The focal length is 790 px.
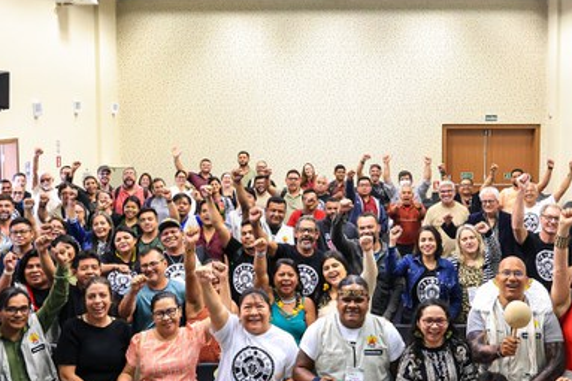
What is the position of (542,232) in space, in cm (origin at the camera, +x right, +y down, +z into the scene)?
(202, 33, 613)

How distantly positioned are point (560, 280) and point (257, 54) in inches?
473

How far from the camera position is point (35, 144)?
1226 cm

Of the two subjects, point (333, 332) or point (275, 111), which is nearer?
point (333, 332)

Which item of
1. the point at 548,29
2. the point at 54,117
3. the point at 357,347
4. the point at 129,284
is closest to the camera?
the point at 357,347

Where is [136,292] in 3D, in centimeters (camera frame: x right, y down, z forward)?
(-96, 65, 519)

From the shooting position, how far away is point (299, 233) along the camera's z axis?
5888 millimetres

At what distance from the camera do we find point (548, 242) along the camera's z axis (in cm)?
617

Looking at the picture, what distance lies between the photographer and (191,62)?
1614 centimetres

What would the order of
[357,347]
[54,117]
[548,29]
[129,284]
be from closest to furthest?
1. [357,347]
2. [129,284]
3. [54,117]
4. [548,29]

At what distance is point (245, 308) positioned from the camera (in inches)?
179

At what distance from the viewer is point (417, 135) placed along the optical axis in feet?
52.5

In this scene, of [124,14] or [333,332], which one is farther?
[124,14]

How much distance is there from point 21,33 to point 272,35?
18.2 feet

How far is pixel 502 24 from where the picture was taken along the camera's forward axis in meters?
15.8

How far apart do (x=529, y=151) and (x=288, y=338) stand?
12796 mm

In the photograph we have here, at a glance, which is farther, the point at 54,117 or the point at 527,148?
the point at 527,148

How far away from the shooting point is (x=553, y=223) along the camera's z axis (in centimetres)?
602

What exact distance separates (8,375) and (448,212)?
4.57m

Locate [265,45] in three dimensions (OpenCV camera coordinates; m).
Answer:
(-0.42, -2.94, 15.99)

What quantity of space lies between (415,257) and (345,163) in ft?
33.8

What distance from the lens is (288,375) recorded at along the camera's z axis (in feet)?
14.9

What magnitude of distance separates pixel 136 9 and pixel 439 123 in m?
6.59
